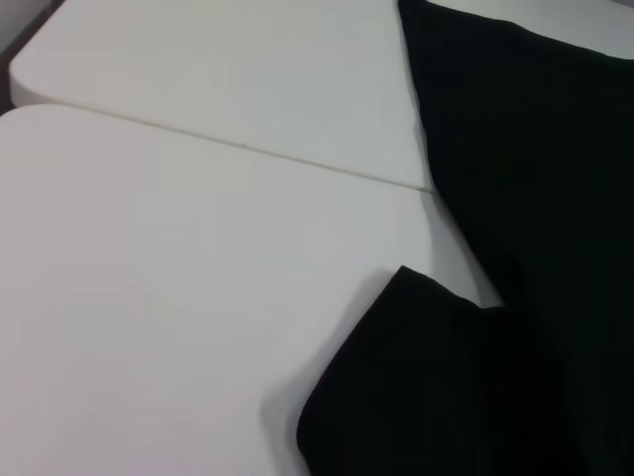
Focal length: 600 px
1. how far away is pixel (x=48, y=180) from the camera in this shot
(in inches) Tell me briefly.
Depth: 10.7 inches.
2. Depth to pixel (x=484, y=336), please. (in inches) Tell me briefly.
Somewhere near 10.8 inches.
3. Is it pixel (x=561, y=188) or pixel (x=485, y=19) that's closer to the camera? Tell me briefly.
Pixel (x=561, y=188), by the look of it.
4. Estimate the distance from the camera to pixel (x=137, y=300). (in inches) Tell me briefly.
Estimated at 9.3 inches.
